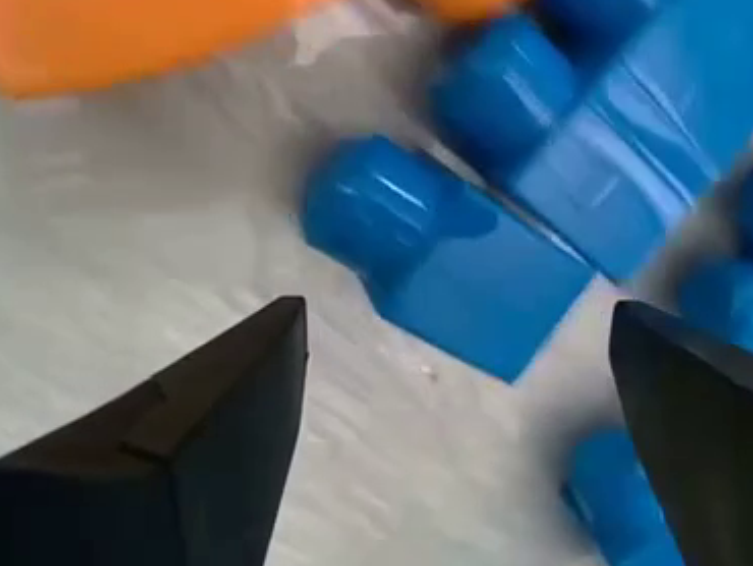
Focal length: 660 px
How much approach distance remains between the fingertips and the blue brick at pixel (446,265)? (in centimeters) 2.5 cm.
